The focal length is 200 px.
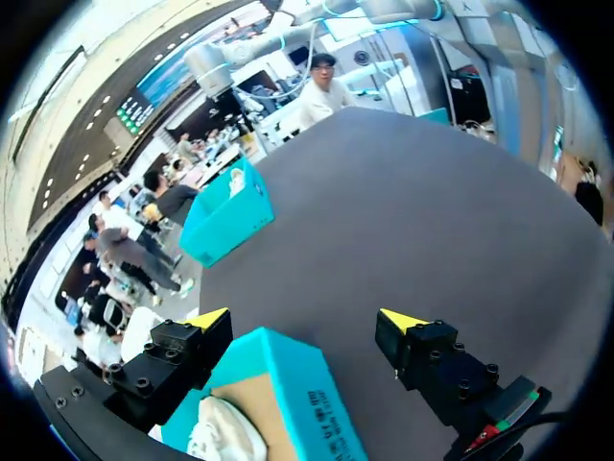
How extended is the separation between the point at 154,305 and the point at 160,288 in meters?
0.354

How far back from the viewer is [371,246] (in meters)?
0.374

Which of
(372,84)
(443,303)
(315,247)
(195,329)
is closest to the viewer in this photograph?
(195,329)

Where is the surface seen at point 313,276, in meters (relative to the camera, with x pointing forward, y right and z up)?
(0.404, 0.017, -0.082)

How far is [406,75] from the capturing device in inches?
56.82

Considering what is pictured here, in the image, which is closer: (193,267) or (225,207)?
(225,207)

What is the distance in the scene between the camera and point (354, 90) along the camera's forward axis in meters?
3.998

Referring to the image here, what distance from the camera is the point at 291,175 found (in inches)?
29.55

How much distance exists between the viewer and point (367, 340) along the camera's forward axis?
0.269m

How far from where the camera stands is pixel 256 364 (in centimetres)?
27.1

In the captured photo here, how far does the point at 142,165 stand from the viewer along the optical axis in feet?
17.130

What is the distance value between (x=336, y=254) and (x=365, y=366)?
22.7 cm

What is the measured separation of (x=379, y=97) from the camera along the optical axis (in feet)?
10.172

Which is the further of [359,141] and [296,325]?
[359,141]

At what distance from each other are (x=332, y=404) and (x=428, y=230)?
32.5 centimetres

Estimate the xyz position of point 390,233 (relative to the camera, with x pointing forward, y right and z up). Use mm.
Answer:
(367, 166, 3)

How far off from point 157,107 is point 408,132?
749.0 cm

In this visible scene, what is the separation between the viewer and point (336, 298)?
34.6 centimetres

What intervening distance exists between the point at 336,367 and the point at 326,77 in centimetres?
148.0

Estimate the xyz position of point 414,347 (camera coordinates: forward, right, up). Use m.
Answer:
(0.064, 0.044, -0.045)

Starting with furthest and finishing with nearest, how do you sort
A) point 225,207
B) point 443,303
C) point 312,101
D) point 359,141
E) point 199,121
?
point 199,121, point 312,101, point 359,141, point 225,207, point 443,303

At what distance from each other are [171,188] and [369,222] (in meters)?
1.800

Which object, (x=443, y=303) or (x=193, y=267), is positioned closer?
(x=443, y=303)
